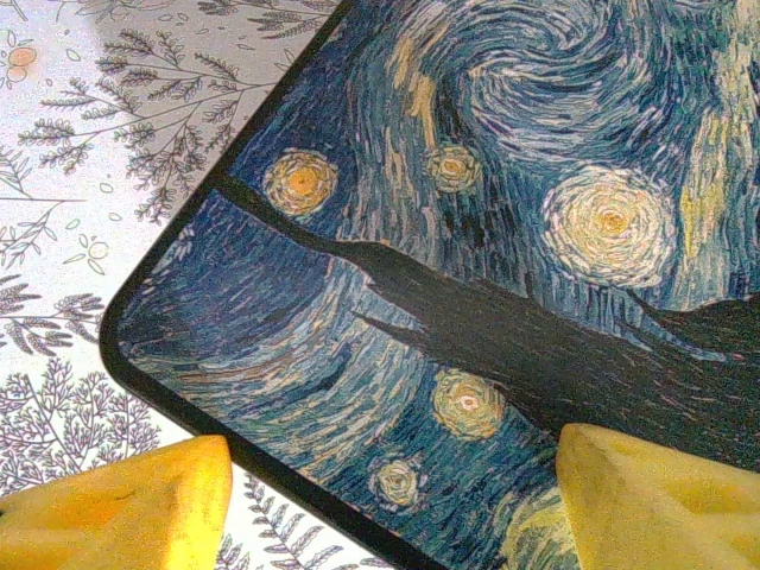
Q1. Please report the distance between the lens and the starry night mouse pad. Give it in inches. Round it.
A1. 4 in

